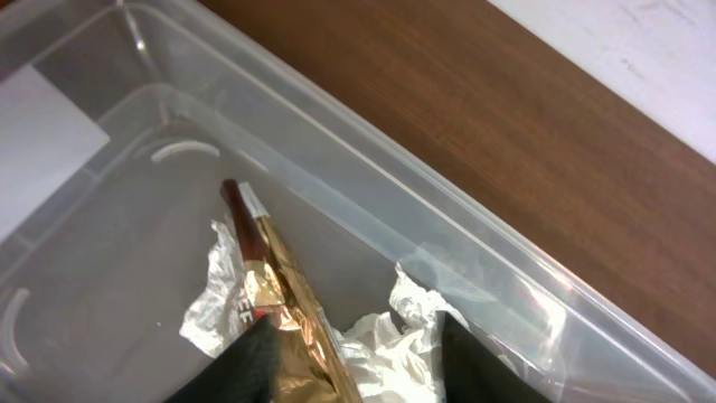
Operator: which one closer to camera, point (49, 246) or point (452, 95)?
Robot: point (49, 246)
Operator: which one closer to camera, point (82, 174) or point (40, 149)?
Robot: point (40, 149)
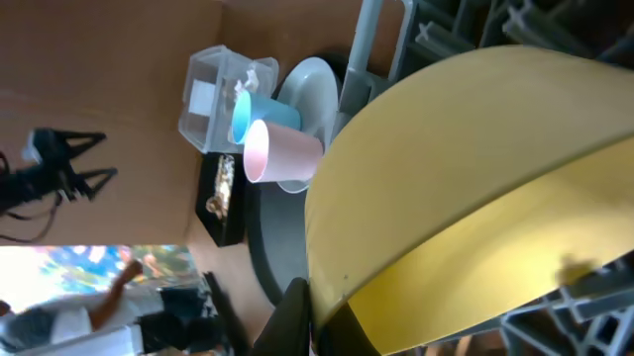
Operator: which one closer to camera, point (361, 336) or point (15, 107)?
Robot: point (361, 336)
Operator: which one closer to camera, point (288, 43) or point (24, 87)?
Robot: point (288, 43)
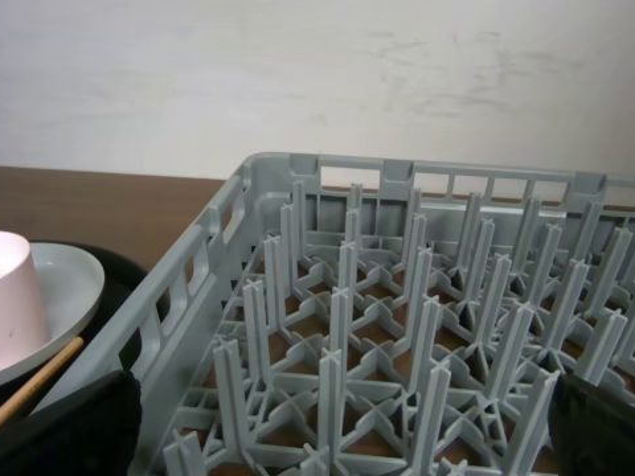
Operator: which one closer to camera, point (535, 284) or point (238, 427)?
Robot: point (238, 427)
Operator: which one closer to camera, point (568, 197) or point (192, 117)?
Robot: point (568, 197)
